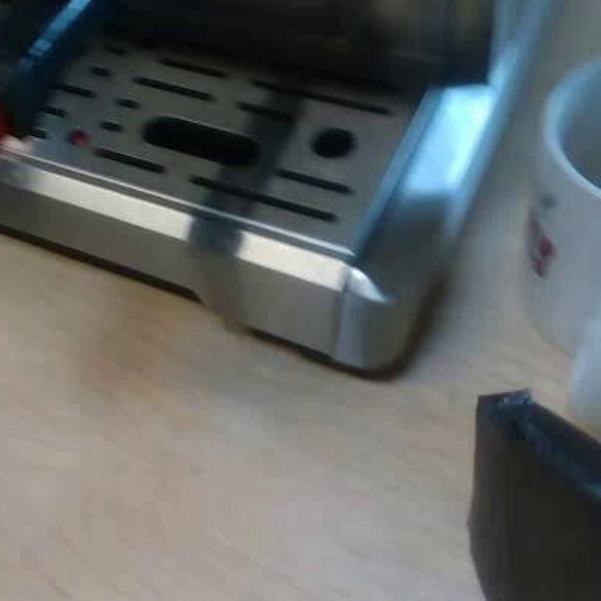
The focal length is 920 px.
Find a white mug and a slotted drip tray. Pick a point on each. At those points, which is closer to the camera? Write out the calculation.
White mug: at (592, 273), depth: about 33.7 cm
Slotted drip tray: at (188, 126), depth: about 41.7 cm
Comparison: 33.7 < 41.7
Closer: white mug
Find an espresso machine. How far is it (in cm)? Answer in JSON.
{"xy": [265, 141], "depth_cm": 40.2}
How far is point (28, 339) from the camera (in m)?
0.429
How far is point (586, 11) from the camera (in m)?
0.509
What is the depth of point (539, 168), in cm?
34.3
